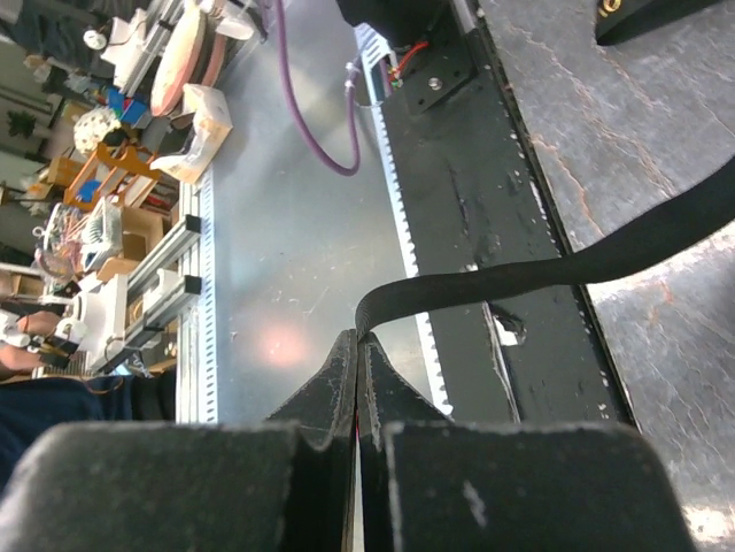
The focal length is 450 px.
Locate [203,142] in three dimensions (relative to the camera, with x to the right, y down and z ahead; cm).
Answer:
(-25.3, -21.2, 70.1)

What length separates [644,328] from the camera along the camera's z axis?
261 mm

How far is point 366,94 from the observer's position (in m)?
0.488

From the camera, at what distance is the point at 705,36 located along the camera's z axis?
0.873 feet

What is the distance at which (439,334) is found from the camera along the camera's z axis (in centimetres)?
35.9

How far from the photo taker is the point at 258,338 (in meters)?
0.549

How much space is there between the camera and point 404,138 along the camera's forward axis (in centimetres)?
42.8

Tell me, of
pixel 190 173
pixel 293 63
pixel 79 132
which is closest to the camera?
pixel 293 63

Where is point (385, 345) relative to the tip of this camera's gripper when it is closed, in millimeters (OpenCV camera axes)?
(20, 40, 252)

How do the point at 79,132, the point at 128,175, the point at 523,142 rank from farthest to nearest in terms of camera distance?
the point at 79,132, the point at 128,175, the point at 523,142

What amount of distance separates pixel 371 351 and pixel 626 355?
0.700 ft

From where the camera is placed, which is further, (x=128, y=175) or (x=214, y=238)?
(x=128, y=175)

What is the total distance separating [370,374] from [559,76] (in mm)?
317

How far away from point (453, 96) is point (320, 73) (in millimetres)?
234

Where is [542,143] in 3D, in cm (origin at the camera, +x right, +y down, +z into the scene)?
(13.1, -9.9, 33.0)

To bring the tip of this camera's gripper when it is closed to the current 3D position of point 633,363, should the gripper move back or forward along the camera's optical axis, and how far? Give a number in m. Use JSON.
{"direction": "forward", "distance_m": 0.112}

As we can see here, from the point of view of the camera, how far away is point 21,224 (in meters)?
3.530

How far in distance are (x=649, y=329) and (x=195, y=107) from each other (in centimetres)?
69.0

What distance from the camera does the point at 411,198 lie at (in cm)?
40.8

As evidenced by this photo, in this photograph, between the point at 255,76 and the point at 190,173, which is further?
the point at 190,173

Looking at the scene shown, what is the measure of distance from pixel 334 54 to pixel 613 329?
45.3cm

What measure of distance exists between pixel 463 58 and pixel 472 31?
3.2 cm

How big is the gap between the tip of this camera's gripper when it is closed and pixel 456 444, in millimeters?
117

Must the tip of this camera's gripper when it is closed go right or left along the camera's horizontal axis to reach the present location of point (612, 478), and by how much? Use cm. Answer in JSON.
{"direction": "right", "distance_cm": 1.9}

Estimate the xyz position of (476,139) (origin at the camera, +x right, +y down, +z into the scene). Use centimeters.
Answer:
(9.1, -11.3, 37.0)

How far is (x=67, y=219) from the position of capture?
2.760 m

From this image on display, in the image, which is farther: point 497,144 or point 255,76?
point 255,76
